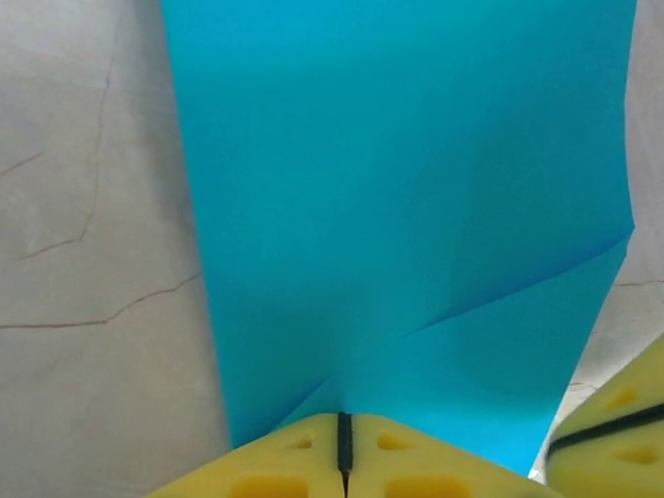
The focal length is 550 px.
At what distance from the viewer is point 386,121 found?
0.290 feet

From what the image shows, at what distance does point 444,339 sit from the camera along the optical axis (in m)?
0.101

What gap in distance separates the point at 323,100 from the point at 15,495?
0.233 feet

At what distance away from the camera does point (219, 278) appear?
8.2cm

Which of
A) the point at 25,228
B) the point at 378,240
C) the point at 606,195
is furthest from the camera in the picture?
the point at 606,195

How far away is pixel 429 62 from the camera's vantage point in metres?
0.090

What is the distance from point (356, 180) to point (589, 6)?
0.061m

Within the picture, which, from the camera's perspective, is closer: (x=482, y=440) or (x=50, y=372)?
(x=50, y=372)

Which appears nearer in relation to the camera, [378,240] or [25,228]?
[25,228]

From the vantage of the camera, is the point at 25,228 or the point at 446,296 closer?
the point at 25,228

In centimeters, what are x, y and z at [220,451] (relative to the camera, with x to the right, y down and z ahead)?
(-1.8, 3.2, 8.7)

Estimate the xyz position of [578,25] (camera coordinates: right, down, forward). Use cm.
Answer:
(4.8, -4.3, 10.3)

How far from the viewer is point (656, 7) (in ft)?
0.373

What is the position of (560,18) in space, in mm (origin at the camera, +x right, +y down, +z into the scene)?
(43, -44, 100)

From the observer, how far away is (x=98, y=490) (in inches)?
3.13

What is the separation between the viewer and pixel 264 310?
8.5cm

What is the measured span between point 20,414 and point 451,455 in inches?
2.30

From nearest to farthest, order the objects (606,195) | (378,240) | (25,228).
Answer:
(25,228)
(378,240)
(606,195)

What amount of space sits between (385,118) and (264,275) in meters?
0.032

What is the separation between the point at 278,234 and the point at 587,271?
71mm

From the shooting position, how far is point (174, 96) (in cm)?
7.6

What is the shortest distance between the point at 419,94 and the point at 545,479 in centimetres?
6.4

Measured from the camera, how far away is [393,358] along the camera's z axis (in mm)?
96
